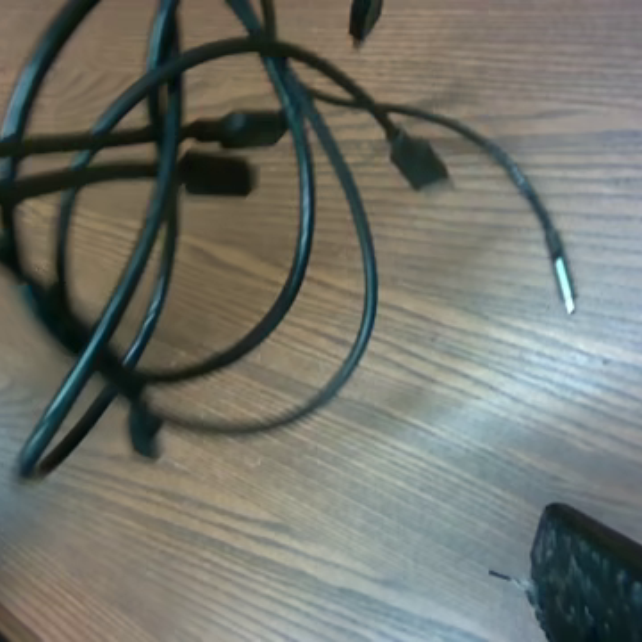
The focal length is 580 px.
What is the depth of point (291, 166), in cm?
39.7
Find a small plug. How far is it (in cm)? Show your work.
Location: (416, 161)
Endpoints: (396, 134), (434, 183)
Apparent size = sqrt((434 - 396)**2 + (183 - 134)**2) = 62 px
True size ~ 3.9 cm
Distance from the camera = focal length * true size / apparent size = 580 * 3.9 / 62 = 36.5 cm
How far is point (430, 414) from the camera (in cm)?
33.3
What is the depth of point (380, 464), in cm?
34.4
